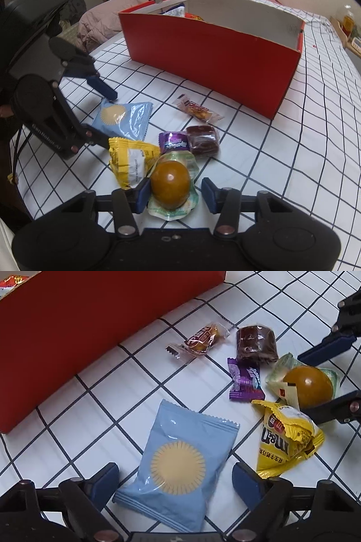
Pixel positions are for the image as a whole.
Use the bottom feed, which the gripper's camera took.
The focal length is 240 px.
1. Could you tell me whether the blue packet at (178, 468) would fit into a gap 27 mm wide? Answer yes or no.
no
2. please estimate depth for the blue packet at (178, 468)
approximately 152 mm
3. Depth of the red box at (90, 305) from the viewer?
approximately 147 mm
